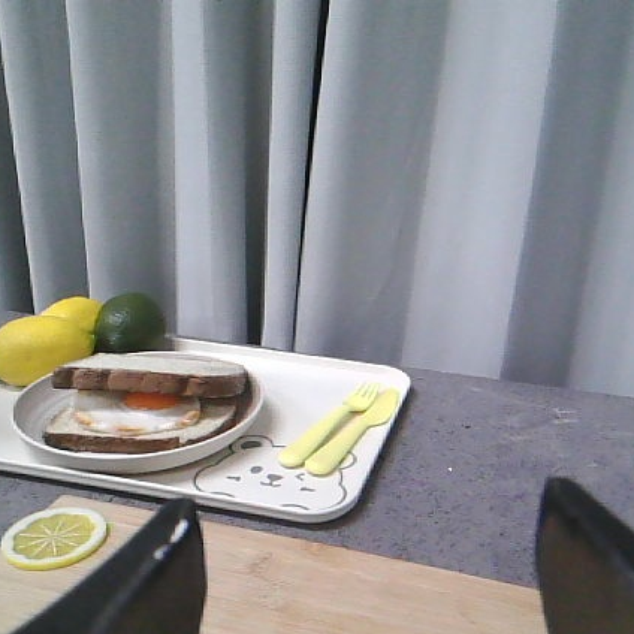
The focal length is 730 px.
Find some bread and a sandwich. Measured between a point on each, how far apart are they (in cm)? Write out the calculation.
Bread: pixel (205, 377), depth ≈ 58.5 cm
Sandwich: pixel (135, 402), depth ≈ 59.3 cm
Difference across the image ≈ 6.1 cm
Depth difference = 59.3 − 58.5 = 0.8 cm
Total distance = √(difference across the image² + depth difference²) = √(6.1² + 0.8²) = 6.2 cm
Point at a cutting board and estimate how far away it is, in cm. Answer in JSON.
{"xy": [317, 628], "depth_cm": 39.1}
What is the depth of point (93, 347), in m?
0.714
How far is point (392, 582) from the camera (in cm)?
42.7
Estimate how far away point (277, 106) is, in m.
0.719
